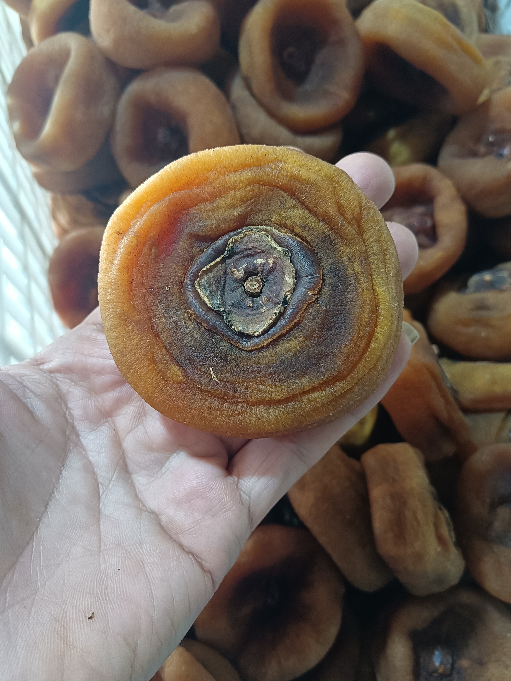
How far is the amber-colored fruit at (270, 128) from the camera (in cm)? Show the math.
Opposite edges: (228, 97), (335, 154)
Real span ≈ 7.4 cm
Apparent span = √((335 − 228)² + (154 − 97)²) = 121 px
Focal length ≈ 530 px
Depth = focal length × real span / apparent span = 530 × 7.4 / 121 = 32.4 cm
